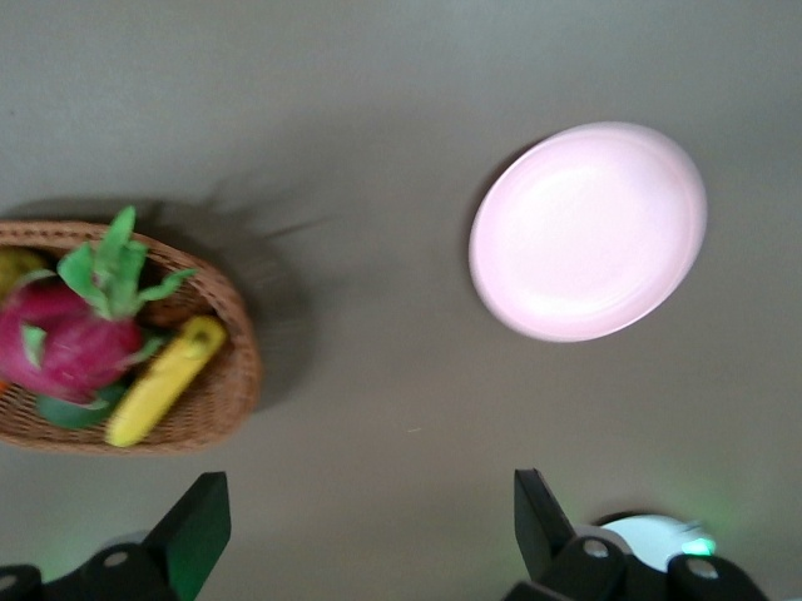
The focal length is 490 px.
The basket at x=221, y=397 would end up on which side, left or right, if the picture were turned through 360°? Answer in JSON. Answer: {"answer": "left"}
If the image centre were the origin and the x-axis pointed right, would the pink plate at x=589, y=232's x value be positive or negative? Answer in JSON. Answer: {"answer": "positive"}
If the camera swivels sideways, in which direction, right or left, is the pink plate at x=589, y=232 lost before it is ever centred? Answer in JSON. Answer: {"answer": "left"}
